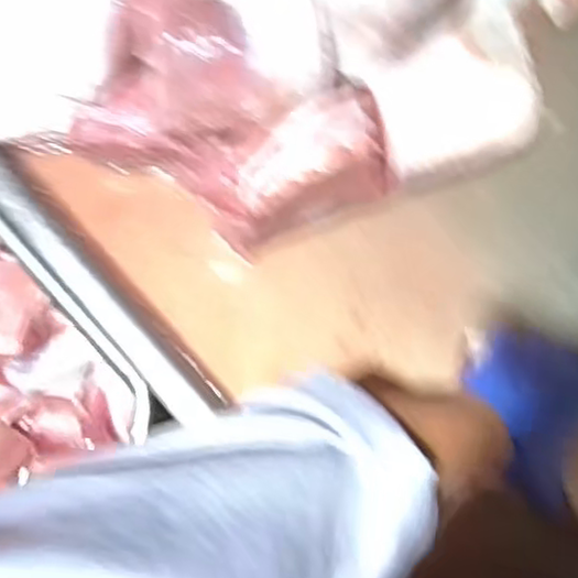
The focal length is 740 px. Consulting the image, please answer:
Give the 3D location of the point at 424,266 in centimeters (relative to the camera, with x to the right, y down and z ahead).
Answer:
(12.8, -2.3, 70.4)

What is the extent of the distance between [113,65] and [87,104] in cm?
4.3

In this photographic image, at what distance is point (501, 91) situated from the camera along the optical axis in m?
0.695

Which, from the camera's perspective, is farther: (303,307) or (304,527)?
(303,307)

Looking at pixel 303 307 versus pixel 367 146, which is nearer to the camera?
pixel 367 146

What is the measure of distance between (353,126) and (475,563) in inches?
15.06

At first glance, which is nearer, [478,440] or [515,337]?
[478,440]

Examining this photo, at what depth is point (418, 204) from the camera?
70.5 centimetres

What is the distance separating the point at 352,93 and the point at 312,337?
227 mm

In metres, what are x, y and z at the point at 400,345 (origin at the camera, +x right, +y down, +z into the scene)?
(0.102, 0.049, 0.696)

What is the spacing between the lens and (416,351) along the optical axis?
2.285 feet

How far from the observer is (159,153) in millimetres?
677

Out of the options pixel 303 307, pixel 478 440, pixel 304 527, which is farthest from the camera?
pixel 303 307

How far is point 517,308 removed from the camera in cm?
70.0

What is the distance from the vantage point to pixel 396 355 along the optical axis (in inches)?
27.35

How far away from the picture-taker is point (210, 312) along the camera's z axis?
2.322 feet

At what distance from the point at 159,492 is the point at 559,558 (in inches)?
16.55

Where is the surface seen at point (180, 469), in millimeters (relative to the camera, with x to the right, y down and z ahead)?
(-48, 78, 348)

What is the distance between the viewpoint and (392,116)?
0.691 metres

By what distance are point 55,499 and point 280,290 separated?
0.412m

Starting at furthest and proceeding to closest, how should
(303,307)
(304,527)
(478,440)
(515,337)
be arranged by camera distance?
(303,307)
(515,337)
(478,440)
(304,527)

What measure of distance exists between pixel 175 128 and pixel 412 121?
0.223 m

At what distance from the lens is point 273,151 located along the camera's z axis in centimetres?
63.5
